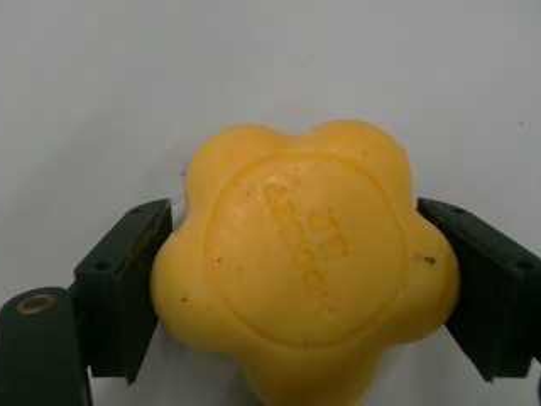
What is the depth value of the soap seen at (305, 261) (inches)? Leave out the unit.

2.6

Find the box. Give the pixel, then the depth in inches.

Not in view.

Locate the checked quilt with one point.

Not in this picture.

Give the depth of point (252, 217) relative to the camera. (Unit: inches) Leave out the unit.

2.6

